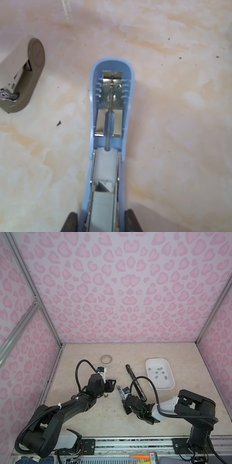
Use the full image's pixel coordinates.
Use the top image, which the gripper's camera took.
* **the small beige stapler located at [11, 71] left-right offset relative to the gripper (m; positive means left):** +0.065
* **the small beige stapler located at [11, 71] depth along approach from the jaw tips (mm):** 65
